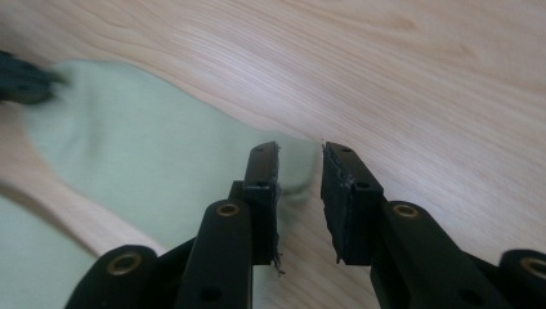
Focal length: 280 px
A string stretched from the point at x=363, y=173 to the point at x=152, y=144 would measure 12.1 centimeters.
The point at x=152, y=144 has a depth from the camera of 15.6 centimeters.
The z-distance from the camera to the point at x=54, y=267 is 14.0 centimeters.
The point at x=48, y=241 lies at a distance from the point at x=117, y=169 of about 4.9 centimeters.
